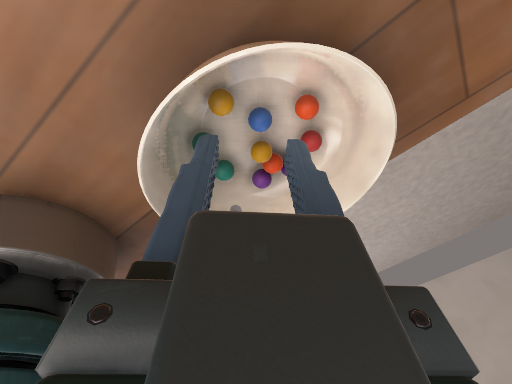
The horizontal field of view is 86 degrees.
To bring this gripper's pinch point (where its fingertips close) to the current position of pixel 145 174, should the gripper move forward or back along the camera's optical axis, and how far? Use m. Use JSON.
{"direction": "back", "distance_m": 0.019}

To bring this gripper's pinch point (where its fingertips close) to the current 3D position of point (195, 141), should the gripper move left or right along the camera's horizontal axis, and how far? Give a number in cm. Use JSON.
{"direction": "left", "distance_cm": 3.7}

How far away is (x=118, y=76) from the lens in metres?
0.156

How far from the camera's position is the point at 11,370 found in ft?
0.550

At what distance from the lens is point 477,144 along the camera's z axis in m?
1.553

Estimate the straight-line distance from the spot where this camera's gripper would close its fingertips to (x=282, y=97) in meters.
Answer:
0.042

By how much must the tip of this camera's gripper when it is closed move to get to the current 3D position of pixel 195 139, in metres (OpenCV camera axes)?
(-0.037, -0.008, 0.010)

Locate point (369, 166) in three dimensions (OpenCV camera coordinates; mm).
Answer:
(77, -17, 185)

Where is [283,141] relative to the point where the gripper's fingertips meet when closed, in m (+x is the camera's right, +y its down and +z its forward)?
(0.023, -0.012, 0.038)

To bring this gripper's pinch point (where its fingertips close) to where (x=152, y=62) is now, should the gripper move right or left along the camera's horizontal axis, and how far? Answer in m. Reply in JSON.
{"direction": "left", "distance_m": 0.056}

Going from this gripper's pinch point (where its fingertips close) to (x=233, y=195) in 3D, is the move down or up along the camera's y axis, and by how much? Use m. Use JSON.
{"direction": "down", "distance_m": 0.029}

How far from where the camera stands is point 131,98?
0.167 meters

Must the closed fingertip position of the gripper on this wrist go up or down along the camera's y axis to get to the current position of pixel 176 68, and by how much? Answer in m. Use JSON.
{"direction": "up", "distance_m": 0.046}

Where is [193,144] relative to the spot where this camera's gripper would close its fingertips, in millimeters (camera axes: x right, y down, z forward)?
(-38, -5, 12)

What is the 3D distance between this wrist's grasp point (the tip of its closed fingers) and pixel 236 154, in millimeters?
41

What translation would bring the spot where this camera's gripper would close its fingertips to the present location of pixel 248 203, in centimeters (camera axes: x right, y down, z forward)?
(-0.4, 3.5, 6.1)

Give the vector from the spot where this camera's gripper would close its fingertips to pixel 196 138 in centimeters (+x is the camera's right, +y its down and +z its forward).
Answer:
(-3.6, -0.9, 1.0)
